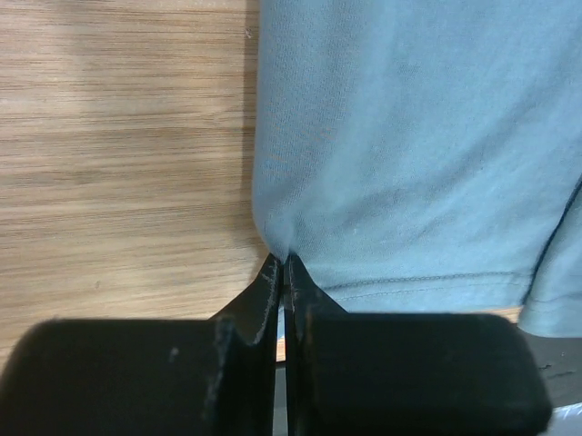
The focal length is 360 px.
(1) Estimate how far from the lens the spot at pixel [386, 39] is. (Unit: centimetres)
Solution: about 11.2 centimetres
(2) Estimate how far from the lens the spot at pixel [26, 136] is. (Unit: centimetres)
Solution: about 10.6 centimetres
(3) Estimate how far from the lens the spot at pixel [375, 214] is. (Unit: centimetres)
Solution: about 14.7 centimetres
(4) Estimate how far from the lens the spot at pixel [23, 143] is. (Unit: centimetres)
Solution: about 10.7 centimetres
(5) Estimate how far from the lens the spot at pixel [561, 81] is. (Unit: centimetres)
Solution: about 13.2 centimetres
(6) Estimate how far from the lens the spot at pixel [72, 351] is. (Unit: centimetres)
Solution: about 3.2 centimetres
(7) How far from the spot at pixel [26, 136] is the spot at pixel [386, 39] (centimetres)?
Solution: about 11.4 centimetres
